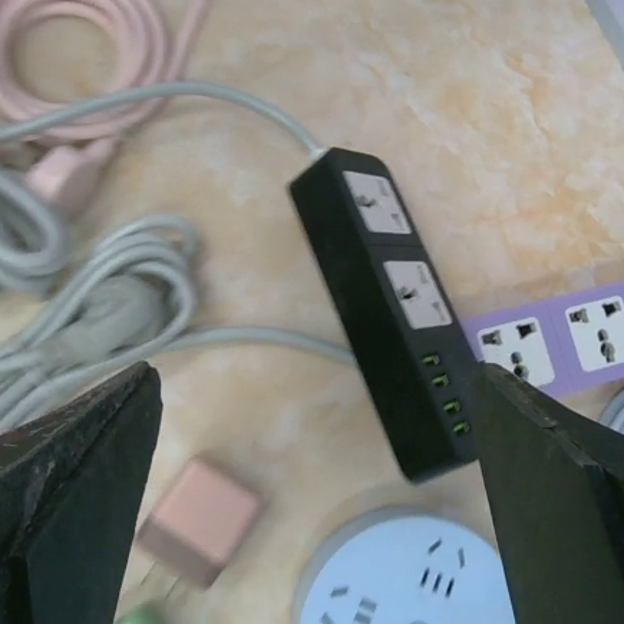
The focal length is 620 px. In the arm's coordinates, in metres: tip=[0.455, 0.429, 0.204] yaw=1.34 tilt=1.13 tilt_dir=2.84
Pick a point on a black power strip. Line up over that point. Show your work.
Black power strip: pixel (383, 286)
Where the gripper would land: (269, 413)
Error right in the picture ≈ 0.043 m
Error up in the picture ≈ 0.051 m
Picture right, in the arm's axes = (cos(yaw), sin(yaw)) = (cos(1.34), sin(1.34)) = (0.229, 0.973)
Picture up, in the arm's axes = (-sin(yaw), cos(yaw)) = (-0.973, 0.229)
Move = error right × picture right + error up × picture up = 0.043 × (0.229, 0.973) + 0.051 × (-0.973, 0.229) = (-0.040, 0.054) m
Goal = tip + move = (0.455, 0.429) + (-0.040, 0.054) = (0.415, 0.483) m
Distance to move = √((-0.040)² + 0.054²) = 0.067 m
Lined up to begin with (within 0.02 m)? 0.067 ≥ 0.02, so no
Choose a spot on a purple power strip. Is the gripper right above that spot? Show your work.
Purple power strip: pixel (578, 340)
Where the gripper would land: (269, 413)
Error right in the picture ≈ 0.154 m
Error up in the picture ≈ 0.036 m
Picture right, in the arm's axes = (cos(yaw), sin(yaw)) = (cos(1.34), sin(1.34)) = (0.229, 0.973)
Picture up, in the arm's axes = (-sin(yaw), cos(yaw)) = (-0.973, 0.229)
Move = error right × picture right + error up × picture up = 0.154 × (0.229, 0.973) + 0.036 × (-0.973, 0.229) = (0.000, 0.158) m
Goal = tip + move = (0.455, 0.429) + (0.000, 0.158) = (0.455, 0.587) m
Distance to move = √(0.000² + 0.158²) = 0.158 m
Lined up (within 0.02 m)? 0.158 ≥ 0.02, so no
